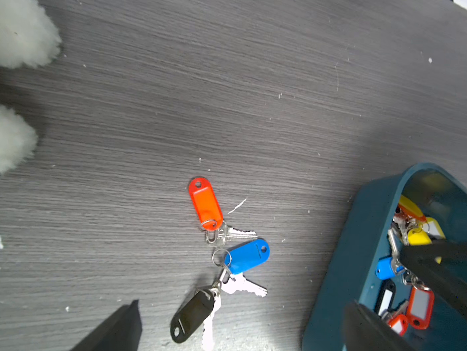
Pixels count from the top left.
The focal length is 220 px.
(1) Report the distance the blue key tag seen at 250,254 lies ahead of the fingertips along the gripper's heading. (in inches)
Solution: About 4.3 in, forward only.
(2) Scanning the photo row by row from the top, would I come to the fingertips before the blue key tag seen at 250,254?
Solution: No.
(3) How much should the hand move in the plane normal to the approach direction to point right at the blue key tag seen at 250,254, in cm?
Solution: Go 1.4 cm to the right and 6.3 cm down.
